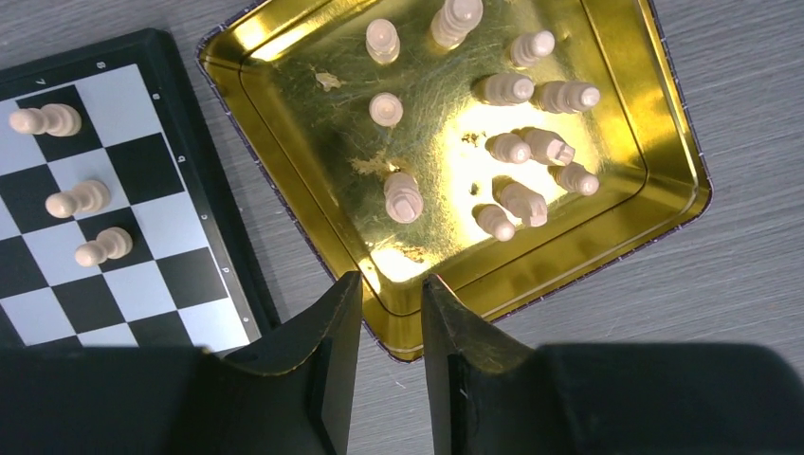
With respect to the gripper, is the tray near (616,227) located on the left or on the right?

Right

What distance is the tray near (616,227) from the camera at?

Approx. 0.213 metres

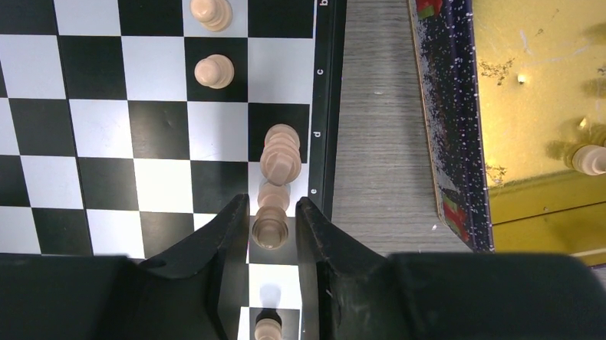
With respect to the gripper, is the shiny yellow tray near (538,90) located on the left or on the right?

Right

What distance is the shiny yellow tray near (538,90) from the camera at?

Approx. 0.174 metres

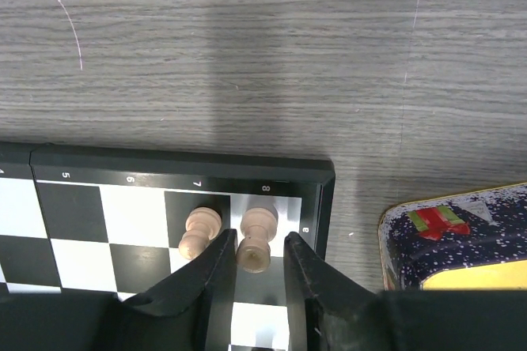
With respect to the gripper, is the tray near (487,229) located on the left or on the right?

Right

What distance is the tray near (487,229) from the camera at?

Approx. 0.133 metres

